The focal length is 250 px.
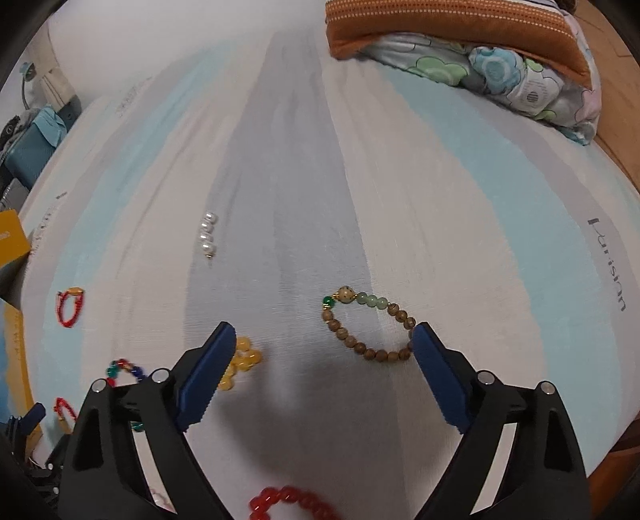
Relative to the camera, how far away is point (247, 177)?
0.246 m

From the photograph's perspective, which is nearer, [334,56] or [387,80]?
[387,80]

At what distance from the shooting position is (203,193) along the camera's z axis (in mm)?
238

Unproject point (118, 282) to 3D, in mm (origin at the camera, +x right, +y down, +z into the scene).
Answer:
(-213, 23, 184)

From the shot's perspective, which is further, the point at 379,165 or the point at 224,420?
the point at 379,165

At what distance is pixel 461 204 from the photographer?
216mm

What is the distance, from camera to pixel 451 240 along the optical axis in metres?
0.195

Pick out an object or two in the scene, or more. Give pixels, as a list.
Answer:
- brown bead bracelet [368,326]

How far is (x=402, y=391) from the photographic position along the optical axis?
14.1 cm

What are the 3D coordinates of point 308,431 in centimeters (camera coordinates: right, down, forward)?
(-1.2, 11.0, 13.1)

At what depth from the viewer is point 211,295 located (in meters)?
0.178

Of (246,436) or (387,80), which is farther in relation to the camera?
(387,80)

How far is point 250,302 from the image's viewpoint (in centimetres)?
17.5

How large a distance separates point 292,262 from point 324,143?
167 mm

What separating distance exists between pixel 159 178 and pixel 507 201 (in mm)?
439

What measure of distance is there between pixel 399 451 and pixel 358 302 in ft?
0.366

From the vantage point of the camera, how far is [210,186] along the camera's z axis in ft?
0.797

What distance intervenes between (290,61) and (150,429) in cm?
70.7
